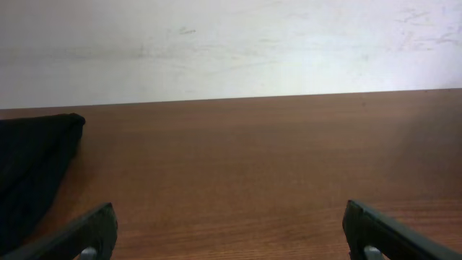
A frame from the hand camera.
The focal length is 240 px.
<question>From the camera, how far is the black garment located at [39, 139]? [cm]</question>
<answer>32.6 centimeters</answer>
<question>For alignment with the black garment located at [39, 139], what lateral step should the arm take? [cm]</question>
<answer>27.0 centimeters to the left</answer>
